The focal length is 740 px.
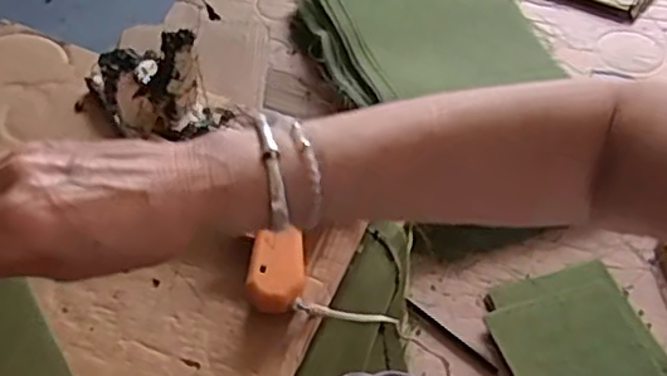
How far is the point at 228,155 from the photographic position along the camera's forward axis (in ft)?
1.13

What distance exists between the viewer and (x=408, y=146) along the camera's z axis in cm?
35.9

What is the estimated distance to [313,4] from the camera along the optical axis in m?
1.35

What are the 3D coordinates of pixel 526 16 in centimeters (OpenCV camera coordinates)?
(36.3, -32.1, 138.3)

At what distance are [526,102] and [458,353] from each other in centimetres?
63.5

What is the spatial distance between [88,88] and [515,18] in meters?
0.82

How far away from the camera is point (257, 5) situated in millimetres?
1432

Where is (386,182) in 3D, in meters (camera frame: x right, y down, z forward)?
(0.026, -0.003, 0.365)

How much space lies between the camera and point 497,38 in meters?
1.25

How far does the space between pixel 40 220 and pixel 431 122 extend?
0.18m

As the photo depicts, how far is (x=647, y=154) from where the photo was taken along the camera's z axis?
339 millimetres

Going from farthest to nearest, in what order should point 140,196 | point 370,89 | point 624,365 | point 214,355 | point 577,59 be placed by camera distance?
point 577,59, point 370,89, point 624,365, point 214,355, point 140,196

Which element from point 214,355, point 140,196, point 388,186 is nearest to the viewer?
point 140,196

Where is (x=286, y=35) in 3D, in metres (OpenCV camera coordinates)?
(-0.086, -0.279, 1.361)

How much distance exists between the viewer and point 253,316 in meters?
0.62

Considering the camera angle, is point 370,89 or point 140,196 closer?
point 140,196

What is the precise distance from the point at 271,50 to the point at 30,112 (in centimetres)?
61.3

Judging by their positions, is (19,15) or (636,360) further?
(19,15)

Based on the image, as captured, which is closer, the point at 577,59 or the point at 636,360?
the point at 636,360

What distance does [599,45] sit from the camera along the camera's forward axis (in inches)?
53.09

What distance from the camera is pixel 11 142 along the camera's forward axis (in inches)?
29.49

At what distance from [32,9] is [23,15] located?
0.02 metres

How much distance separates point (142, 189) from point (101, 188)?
1.8 centimetres
